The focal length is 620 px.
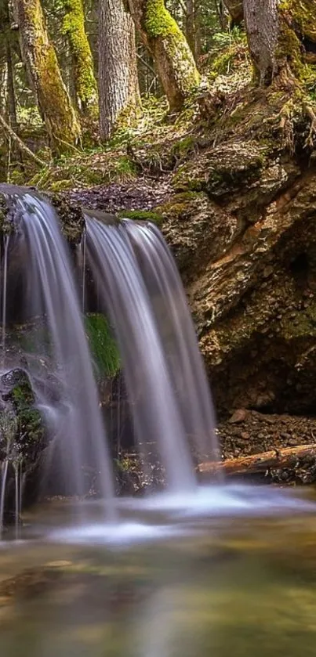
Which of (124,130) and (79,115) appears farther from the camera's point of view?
(79,115)

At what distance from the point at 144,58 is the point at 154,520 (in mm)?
17124

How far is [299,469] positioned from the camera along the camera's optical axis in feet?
19.9

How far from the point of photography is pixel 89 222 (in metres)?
6.07

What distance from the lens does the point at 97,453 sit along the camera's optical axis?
550cm

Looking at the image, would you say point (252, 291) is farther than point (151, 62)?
No

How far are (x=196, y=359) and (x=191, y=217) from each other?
60.4 inches

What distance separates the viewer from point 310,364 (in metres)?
7.39

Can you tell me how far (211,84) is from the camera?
32.4 ft

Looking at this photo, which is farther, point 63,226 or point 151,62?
point 151,62

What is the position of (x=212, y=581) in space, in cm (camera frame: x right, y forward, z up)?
(29, 334, -136)

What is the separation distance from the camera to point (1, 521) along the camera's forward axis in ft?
14.3

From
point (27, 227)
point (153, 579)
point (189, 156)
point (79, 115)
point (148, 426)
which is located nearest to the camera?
point (153, 579)

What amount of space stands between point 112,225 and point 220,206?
1.24 m

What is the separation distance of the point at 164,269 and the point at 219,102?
351 centimetres

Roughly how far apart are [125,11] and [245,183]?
295 inches

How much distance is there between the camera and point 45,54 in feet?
39.2

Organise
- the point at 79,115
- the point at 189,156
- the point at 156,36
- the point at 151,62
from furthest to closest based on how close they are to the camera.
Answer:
the point at 151,62
the point at 79,115
the point at 156,36
the point at 189,156

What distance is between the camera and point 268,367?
7645mm

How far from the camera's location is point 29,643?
8.55ft

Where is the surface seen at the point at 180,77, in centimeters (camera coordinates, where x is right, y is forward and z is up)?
(40, 1084, 437)

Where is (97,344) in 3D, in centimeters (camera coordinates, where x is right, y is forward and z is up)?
(-55, 569, -14)

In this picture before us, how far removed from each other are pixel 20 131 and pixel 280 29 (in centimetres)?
971
